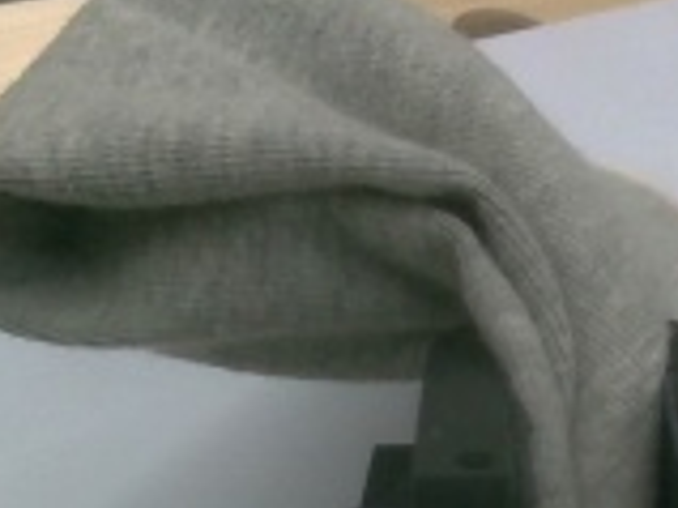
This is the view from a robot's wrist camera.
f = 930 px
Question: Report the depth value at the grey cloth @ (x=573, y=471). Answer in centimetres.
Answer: 8.5 cm

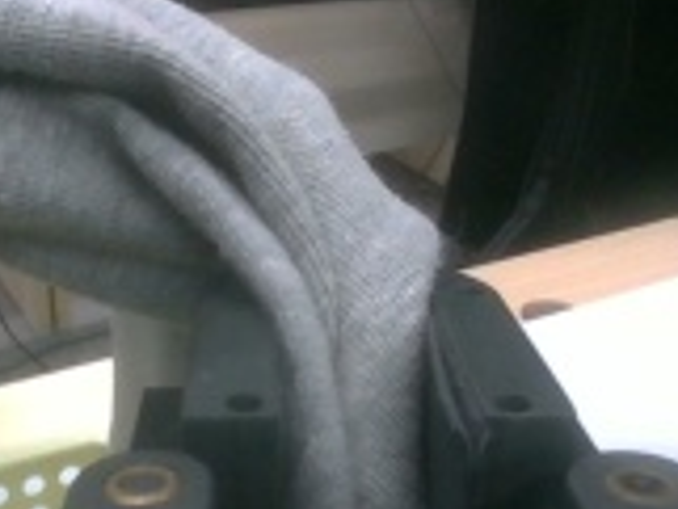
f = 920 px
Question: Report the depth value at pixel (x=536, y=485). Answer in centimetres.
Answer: 7.8 cm

